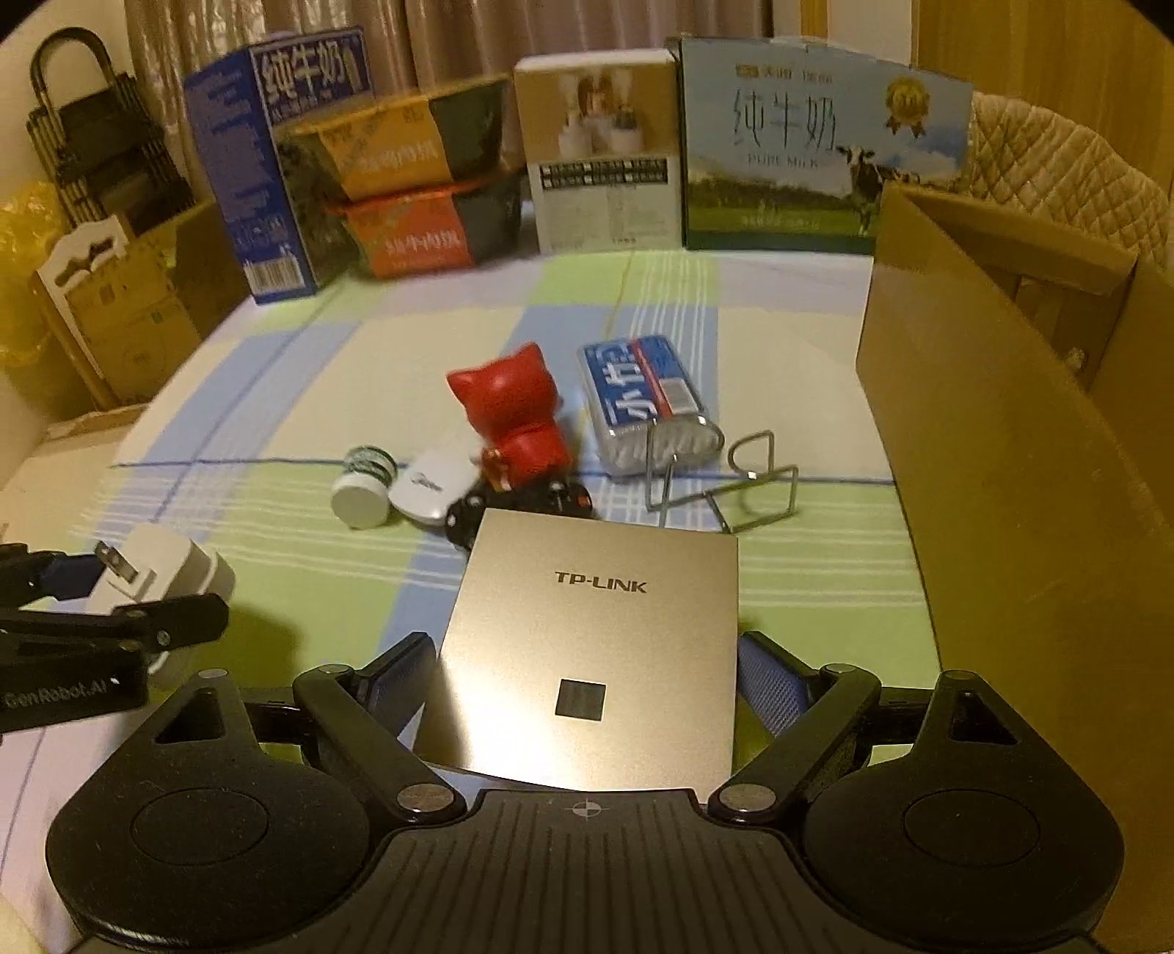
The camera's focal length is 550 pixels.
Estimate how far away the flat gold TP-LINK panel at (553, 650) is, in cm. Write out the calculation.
Actual span ≈ 7.3 cm
Endpoints: (445, 638), (735, 672)
Apparent span = √((735 - 445)² + (672 - 638)²) = 292 px
Depth = focal length × actual span / apparent span = 550 × 7.3 / 292 = 13.8 cm
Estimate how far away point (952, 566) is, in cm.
17.8
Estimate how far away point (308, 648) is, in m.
0.216
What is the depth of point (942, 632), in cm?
18.2
